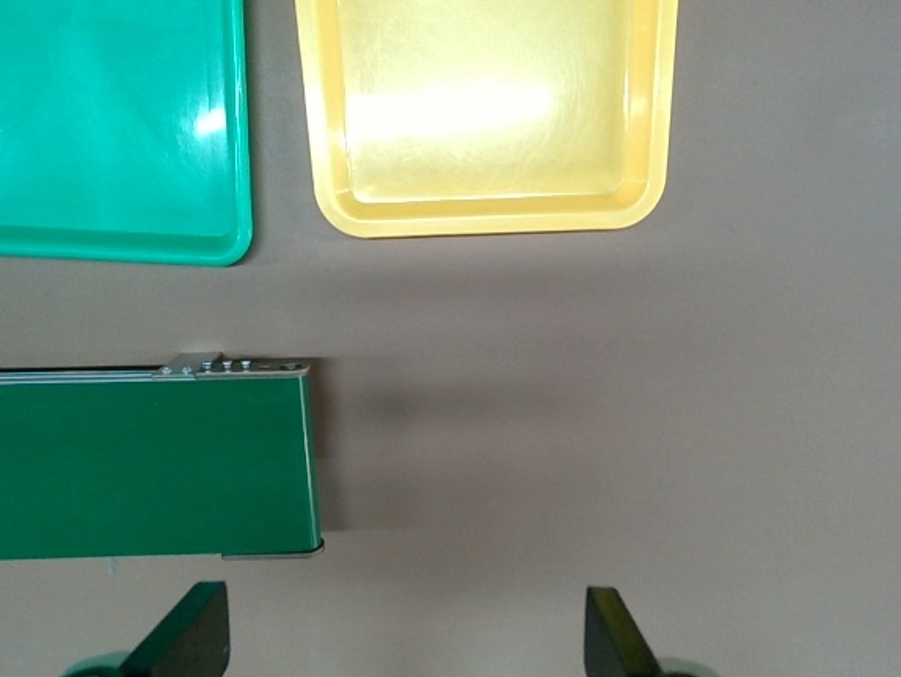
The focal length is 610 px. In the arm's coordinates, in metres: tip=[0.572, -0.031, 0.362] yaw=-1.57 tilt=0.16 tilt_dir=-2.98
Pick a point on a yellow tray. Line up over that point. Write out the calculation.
Yellow tray: pixel (468, 117)
Spot straight below the gripper: (423, 332)
Offset right in the picture ≈ 0.040 m
Offset up in the picture ≈ 0.168 m
Picture right, in the arm's axes = (cos(yaw), sin(yaw)) = (cos(-1.57), sin(-1.57)) = (0.001, -1.000)
Picture up, in the arm's axes = (-sin(yaw), cos(yaw)) = (1.000, 0.001)
Move = offset right × picture right + offset up × picture up = 0.040 × (0.001, -1.000) + 0.168 × (1.000, 0.001) = (0.168, -0.040) m
New position = tip + move = (0.572, -0.031) + (0.168, -0.040) = (0.740, -0.071) m
Distance to move = √(0.168² + (-0.040)²) = 0.173 m
Lined up to begin with (within 0.02 m)? 0.173 ≥ 0.02, so no
